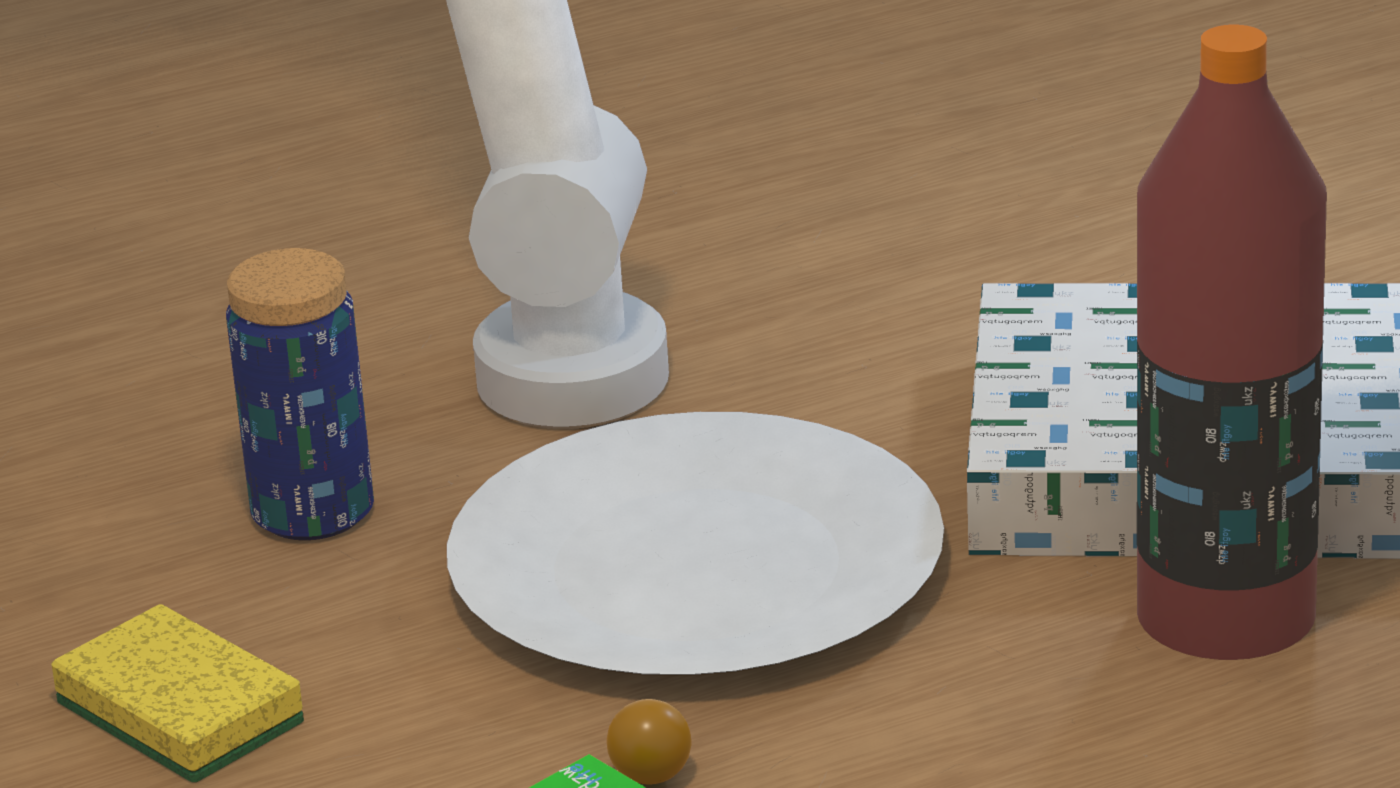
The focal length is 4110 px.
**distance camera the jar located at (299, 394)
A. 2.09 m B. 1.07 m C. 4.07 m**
A

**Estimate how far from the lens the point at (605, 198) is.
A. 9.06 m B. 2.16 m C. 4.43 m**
B

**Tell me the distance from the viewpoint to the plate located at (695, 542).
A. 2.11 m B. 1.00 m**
A

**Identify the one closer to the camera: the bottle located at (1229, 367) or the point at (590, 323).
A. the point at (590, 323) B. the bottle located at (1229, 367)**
B

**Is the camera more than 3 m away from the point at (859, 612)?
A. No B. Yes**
A

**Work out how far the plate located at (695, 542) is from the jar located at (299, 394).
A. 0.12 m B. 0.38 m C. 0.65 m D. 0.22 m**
D

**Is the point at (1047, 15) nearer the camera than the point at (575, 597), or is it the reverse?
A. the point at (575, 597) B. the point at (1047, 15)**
A

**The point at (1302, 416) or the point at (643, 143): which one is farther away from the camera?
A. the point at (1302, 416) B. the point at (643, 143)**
B

